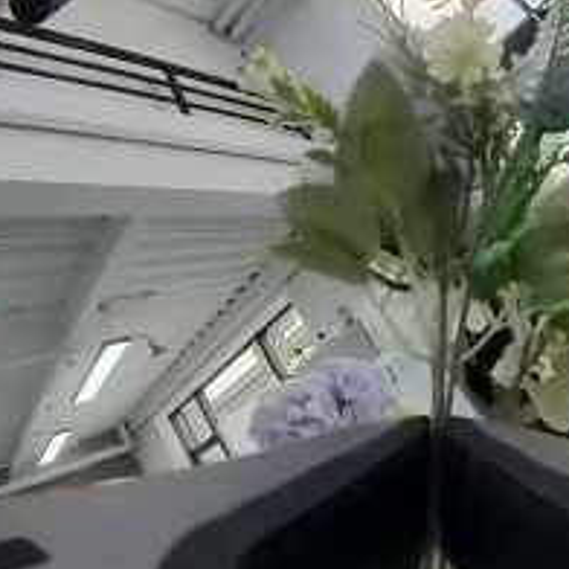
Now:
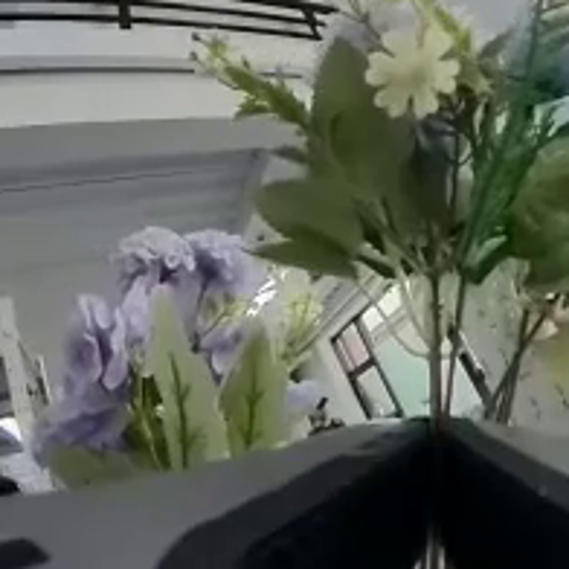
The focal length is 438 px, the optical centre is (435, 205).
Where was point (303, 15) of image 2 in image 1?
[165, 77]
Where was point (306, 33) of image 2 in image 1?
[167, 96]
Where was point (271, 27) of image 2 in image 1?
[131, 86]
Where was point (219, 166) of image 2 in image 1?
[65, 231]
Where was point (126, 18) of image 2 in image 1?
out of view
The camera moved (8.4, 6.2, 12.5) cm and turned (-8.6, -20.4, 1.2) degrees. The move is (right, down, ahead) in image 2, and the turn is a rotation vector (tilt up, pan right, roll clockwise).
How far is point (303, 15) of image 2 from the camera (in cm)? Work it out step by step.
In image 1: (165, 77)
Lens distortion: too large to triangulate
Depth ~ 311.4 cm
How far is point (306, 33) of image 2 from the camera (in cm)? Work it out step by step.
In image 1: (167, 96)
Lens distortion: too large to triangulate
Depth ~ 301.1 cm
